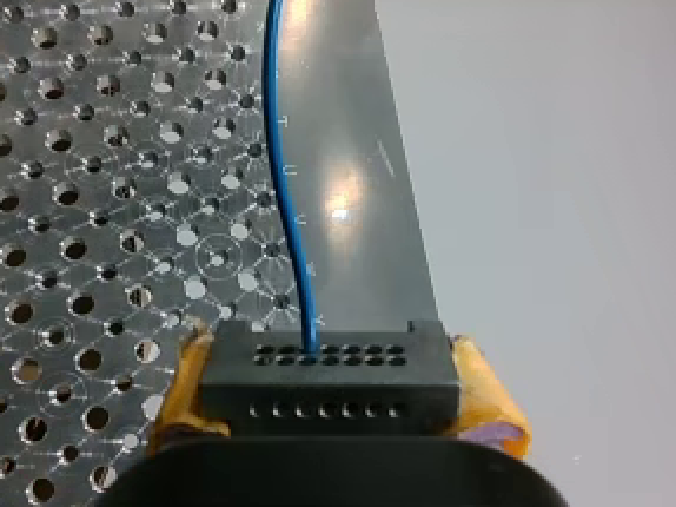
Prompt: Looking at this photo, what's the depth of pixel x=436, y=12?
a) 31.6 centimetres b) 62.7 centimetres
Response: a)

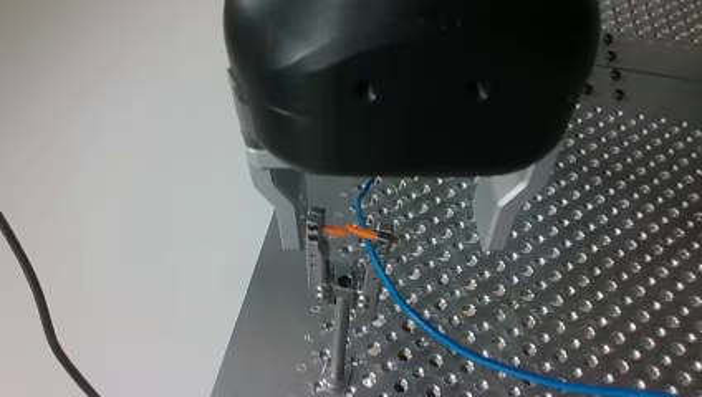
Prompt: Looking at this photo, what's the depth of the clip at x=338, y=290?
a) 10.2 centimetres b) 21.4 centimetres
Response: b)

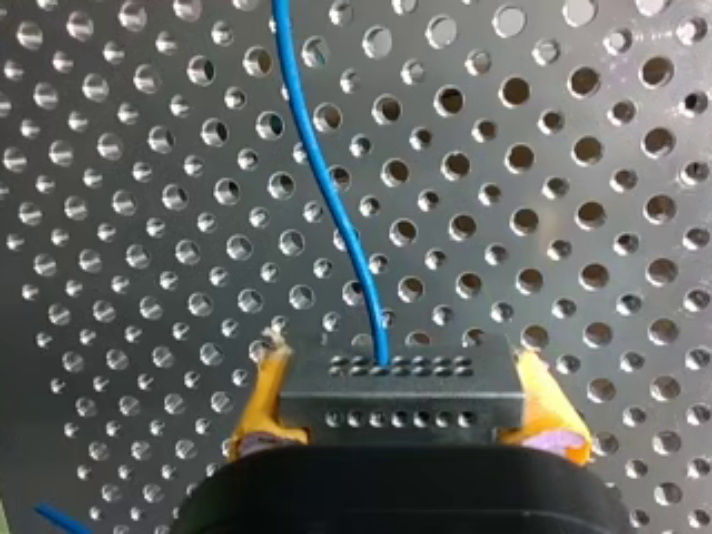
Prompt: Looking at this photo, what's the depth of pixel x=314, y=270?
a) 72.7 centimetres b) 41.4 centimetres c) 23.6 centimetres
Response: c)

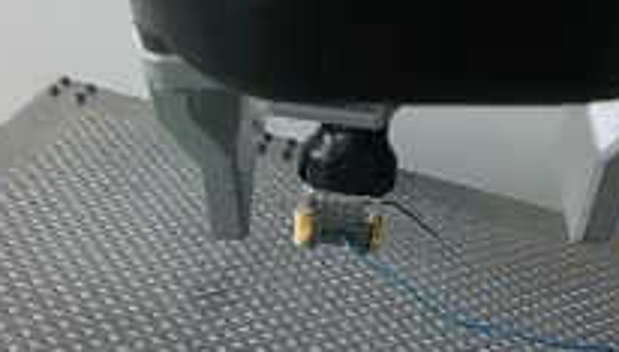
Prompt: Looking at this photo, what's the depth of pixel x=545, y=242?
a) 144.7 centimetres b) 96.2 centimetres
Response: b)

